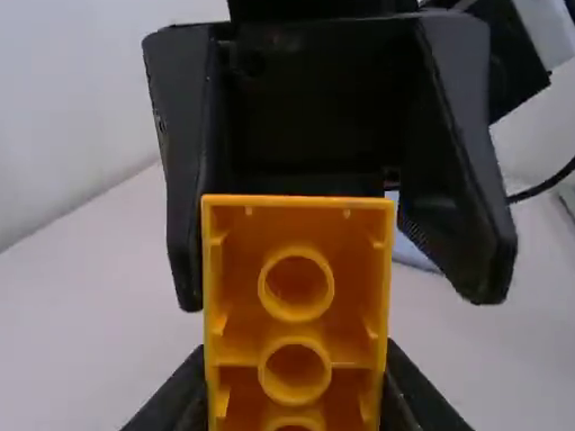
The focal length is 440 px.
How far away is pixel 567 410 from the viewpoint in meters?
0.382

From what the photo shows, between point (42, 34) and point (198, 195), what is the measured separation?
483mm

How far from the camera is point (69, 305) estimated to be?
40.7 centimetres

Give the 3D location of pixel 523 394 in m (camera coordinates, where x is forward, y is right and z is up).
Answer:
(0.390, 0.211, -0.160)

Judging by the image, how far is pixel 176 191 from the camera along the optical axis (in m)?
0.082

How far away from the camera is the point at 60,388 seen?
1.084 ft

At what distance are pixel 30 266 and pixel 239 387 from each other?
44.3 centimetres

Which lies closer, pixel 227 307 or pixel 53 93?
pixel 227 307

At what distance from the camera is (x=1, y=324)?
0.375 m

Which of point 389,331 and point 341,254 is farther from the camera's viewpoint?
point 389,331

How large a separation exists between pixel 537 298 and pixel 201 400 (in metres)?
0.554

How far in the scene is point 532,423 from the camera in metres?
0.363

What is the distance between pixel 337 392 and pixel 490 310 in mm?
469

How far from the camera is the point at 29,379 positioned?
0.334m

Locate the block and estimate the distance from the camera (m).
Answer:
[299, 319], 0.080 m

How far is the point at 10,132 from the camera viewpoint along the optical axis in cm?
45.5

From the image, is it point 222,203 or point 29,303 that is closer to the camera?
point 222,203

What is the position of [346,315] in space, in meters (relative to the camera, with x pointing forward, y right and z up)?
(0.085, 0.011, -0.019)
